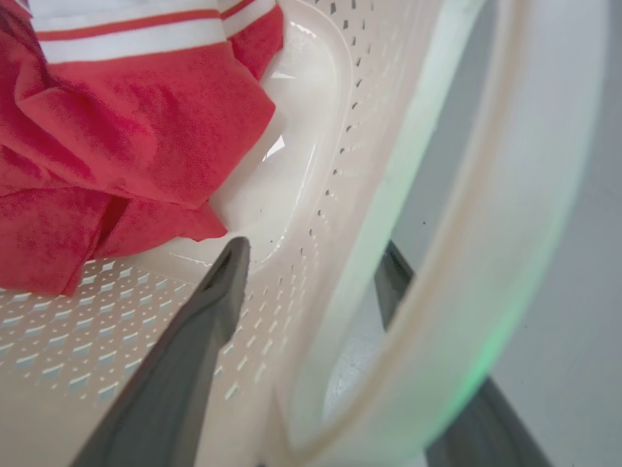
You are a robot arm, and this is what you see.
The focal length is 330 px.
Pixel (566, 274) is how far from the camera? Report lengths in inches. Estimated at 9.2in.
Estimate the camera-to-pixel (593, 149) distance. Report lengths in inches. Its depth is about 8.7in.
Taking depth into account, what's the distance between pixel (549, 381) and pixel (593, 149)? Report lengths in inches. roughly 6.7in
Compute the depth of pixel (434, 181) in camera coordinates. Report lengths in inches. The camera is 9.0in from pixel (434, 181).
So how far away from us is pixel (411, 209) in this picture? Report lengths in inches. That's 9.1in.
